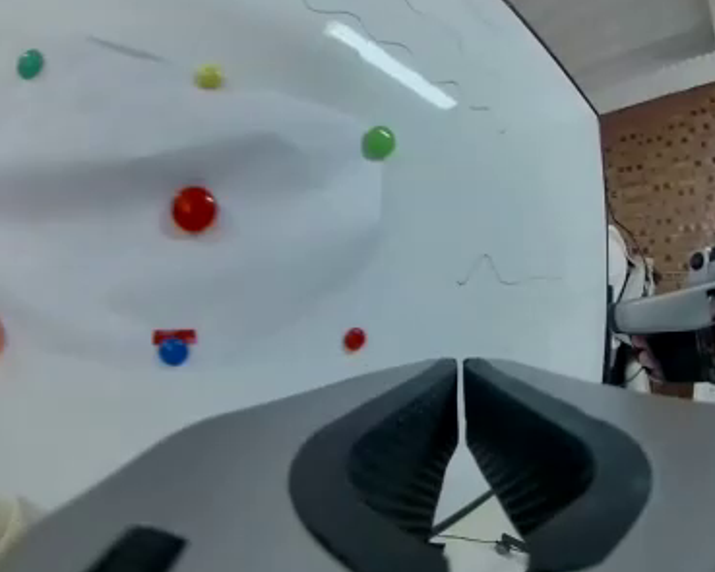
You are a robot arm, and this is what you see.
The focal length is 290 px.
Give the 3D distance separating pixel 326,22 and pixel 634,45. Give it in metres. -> Straight line: 2.508 m.
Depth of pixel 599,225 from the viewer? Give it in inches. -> The camera is 24.4 in from pixel 599,225.
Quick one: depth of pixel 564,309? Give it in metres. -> About 0.507 m.
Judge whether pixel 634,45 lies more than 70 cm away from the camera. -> Yes.
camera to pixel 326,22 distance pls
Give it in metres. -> Roughly 0.222 m.
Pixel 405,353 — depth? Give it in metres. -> It's 0.311 m away.
